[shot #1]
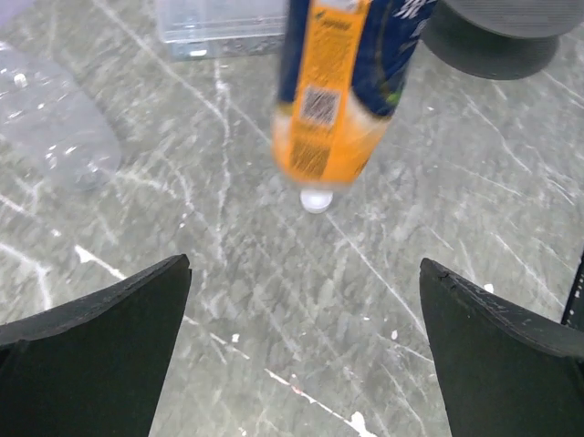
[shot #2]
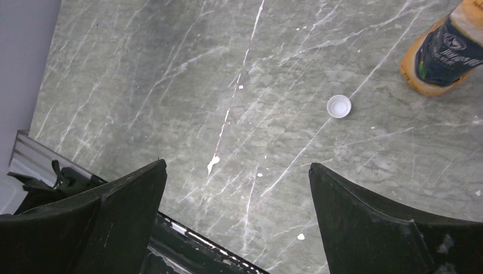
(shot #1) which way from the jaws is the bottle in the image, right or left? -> left
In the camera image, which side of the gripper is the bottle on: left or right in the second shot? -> right
